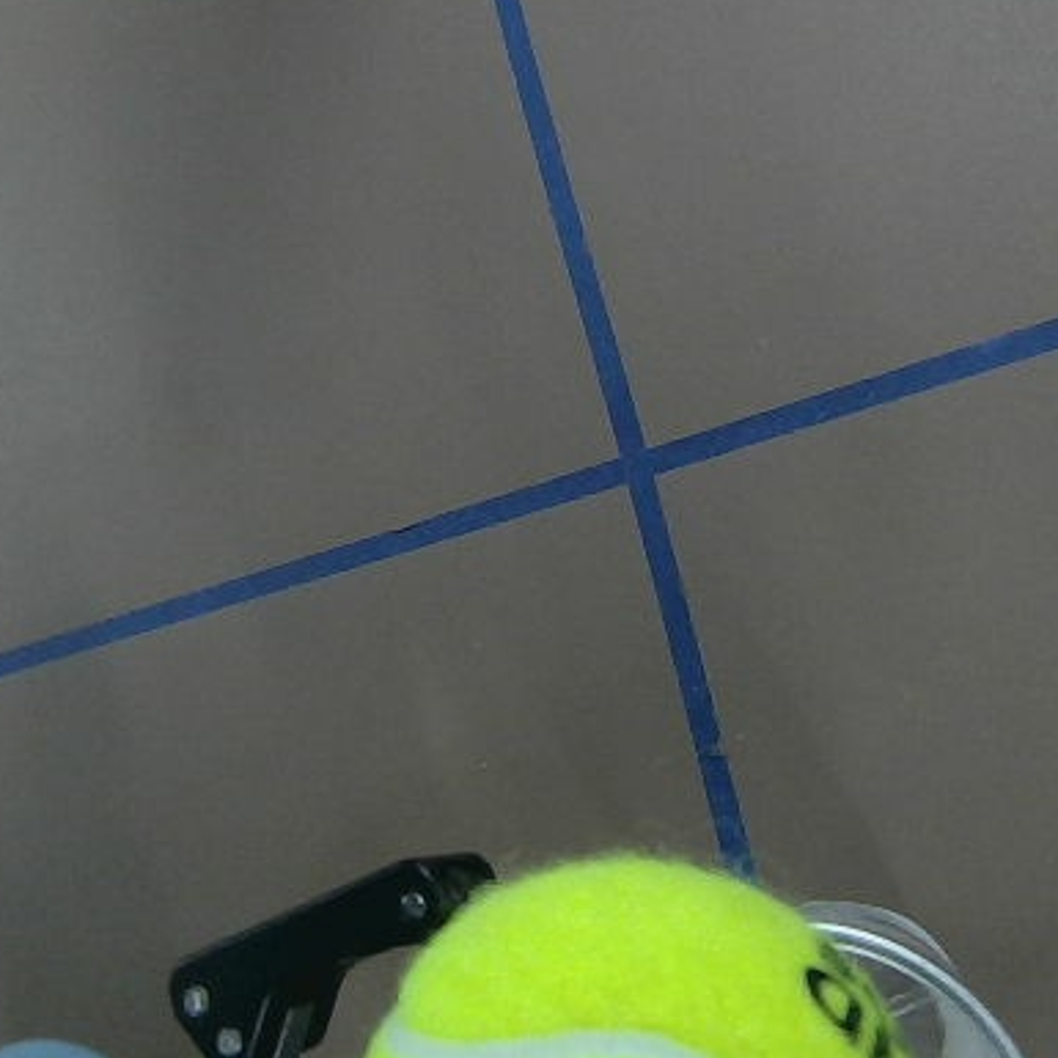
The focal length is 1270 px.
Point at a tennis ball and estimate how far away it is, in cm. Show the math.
Position in the image: (614, 998)
Endpoints: (397, 1001), (880, 1001)
Size in pixels = 880 - 397 = 483 px
Physical size ≈ 5.8 cm
Distance from the camera = focal length * physical size / size in pixels = 1270 * 5.8 / 483 = 15.3 cm
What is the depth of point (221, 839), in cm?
49.2
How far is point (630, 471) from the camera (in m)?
0.45
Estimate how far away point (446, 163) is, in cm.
49.3
